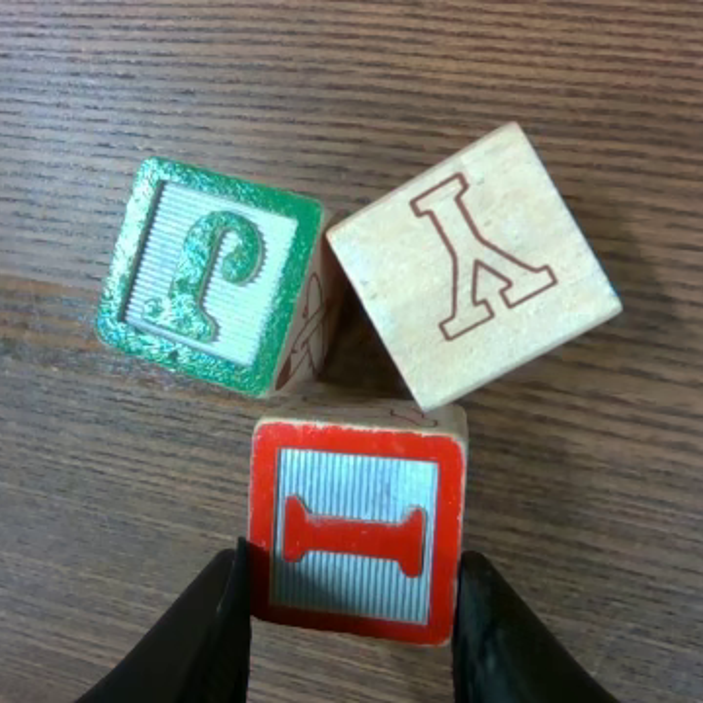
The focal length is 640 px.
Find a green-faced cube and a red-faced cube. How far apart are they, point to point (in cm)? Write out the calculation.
Green-faced cube: pixel (223, 289), depth ≈ 9.3 cm
Red-faced cube: pixel (356, 461), depth ≈ 9.0 cm
Difference across the image ≈ 3.1 cm
Depth difference = 9.3 - 9.0 = 0.3 cm
Total distance = sqrt(difference across the image^2 + depth difference^2) = sqrt(3.1^2 + 0.3^2) = 3.1 cm
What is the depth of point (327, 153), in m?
0.119
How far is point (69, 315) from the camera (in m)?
0.130
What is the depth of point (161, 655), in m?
0.063
